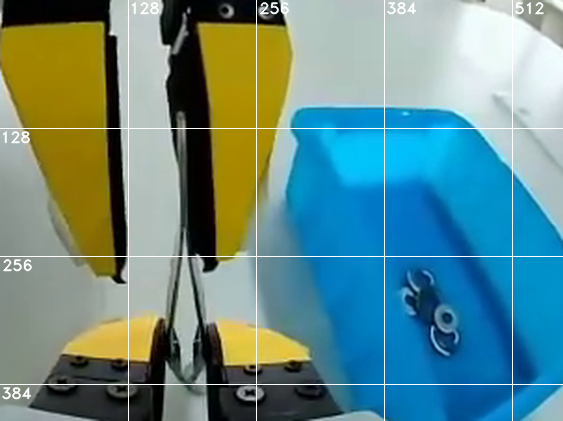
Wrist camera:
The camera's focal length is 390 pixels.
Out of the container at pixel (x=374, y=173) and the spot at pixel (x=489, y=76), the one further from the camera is the spot at pixel (x=489, y=76).
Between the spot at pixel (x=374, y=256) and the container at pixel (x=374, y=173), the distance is 10.5 centimeters.
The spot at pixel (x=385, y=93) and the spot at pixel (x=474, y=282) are 19.8 centimeters apart.
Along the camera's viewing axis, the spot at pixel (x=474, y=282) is 20.3 centimeters out.
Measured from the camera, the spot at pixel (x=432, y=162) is 24.2 centimeters away.
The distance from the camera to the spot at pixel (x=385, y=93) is 33.7 centimeters.
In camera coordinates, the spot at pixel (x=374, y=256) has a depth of 13.7 centimeters.
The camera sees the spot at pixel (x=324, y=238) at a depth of 17.4 centimeters.
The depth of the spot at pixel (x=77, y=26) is 5.7 centimeters.
